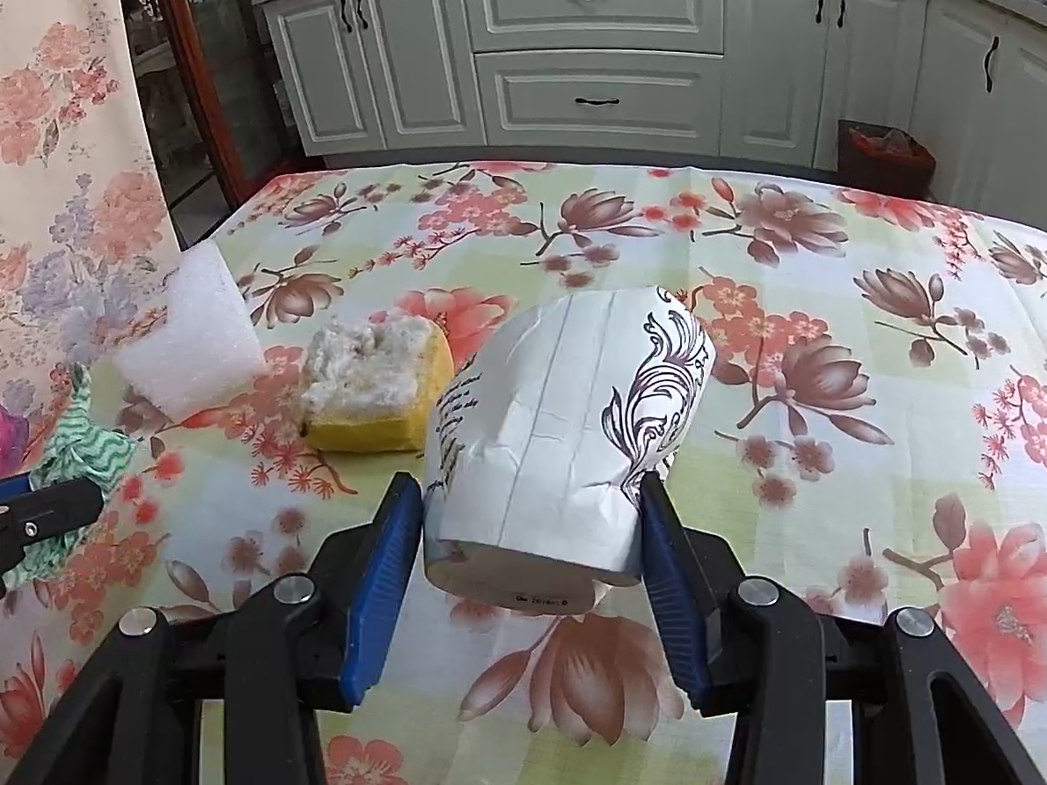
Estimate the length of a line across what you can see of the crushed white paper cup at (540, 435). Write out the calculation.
Actual size ≈ 4.9 cm
Edges: (440, 400), (646, 472)
Size in pixels = √((646 - 440)² + (472 - 400)²) = 218 px
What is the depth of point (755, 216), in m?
0.311
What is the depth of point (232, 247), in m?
0.369
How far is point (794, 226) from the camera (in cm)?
30.0
